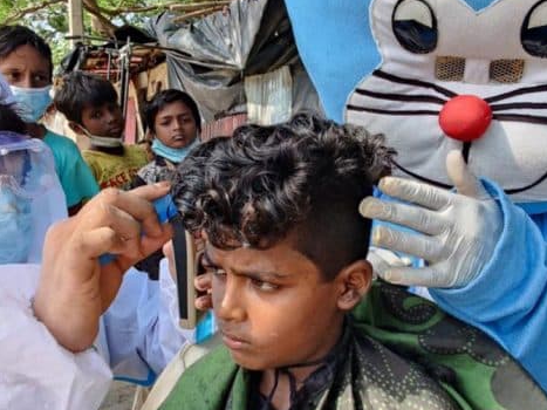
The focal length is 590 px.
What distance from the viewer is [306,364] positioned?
39.7 inches

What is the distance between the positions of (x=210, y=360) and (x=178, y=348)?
0.23m

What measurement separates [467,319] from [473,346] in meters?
0.04

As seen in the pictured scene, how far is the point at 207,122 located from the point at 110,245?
5160 mm

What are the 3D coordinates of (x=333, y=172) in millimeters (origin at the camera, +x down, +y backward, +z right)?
(-50, -918, 92)

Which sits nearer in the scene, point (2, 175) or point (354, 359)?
point (354, 359)

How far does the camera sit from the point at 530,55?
1.18 meters

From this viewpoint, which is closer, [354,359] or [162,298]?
[354,359]

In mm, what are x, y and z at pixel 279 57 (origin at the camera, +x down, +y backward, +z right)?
(-1102, -4444, 42)

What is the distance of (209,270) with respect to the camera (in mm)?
1013

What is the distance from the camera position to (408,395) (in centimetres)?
88

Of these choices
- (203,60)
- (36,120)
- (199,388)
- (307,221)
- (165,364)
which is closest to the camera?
(307,221)

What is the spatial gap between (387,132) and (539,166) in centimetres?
31

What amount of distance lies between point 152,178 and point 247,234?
2.17 m

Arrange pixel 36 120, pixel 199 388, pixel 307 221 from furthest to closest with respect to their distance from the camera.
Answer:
pixel 36 120
pixel 199 388
pixel 307 221

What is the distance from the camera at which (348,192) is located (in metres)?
0.93

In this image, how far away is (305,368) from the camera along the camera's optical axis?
102cm

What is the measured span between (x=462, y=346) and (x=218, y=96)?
189 inches

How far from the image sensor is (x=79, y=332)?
3.18 ft

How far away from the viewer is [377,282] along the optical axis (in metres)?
1.06

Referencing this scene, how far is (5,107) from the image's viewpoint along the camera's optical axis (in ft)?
4.31

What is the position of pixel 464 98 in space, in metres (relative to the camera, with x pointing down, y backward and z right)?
(-0.21, -1.18, 0.37)
